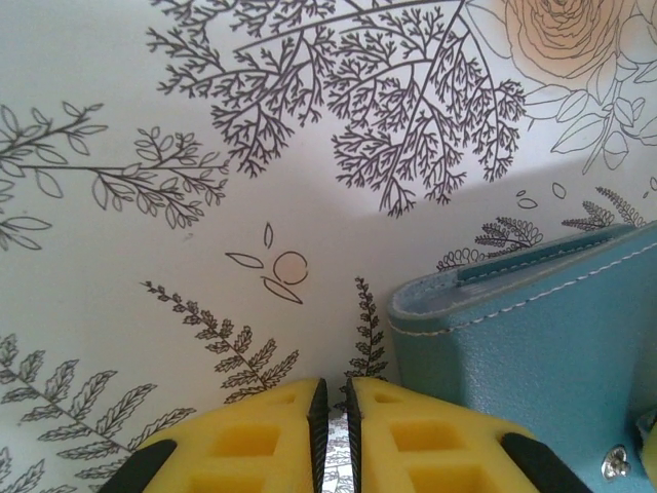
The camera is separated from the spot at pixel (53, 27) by 6.4 cm.
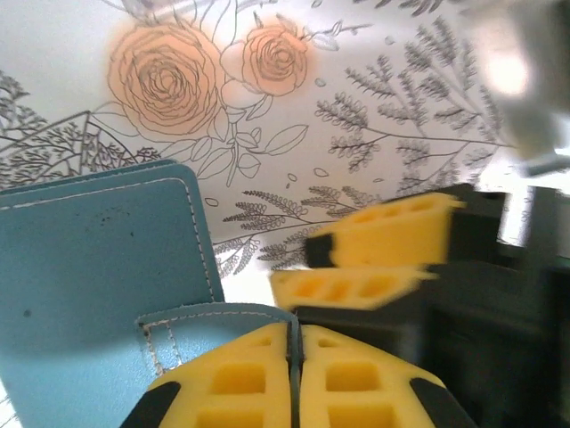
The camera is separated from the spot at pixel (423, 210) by 12.4 cm.
